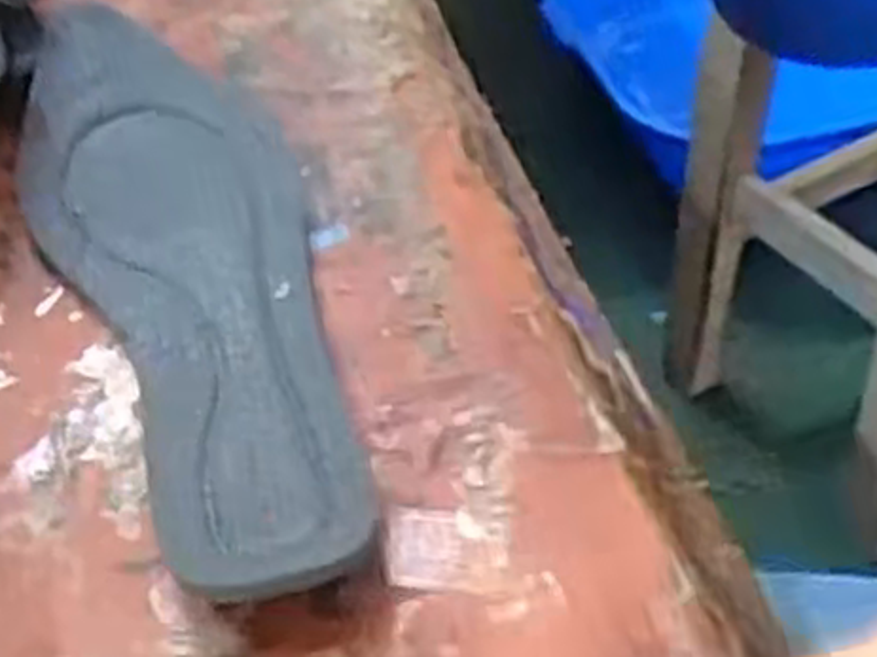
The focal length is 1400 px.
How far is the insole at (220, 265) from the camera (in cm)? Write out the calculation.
Edge pixels: (81, 1), (319, 586)
Physical size ≈ 19.0 cm
Size in the image = √((319 - 81)² + (586 - 1)²) = 632 px
Depth = focal length × physical size / size in the image = 1400 × 19.0 / 632 = 42.1 cm
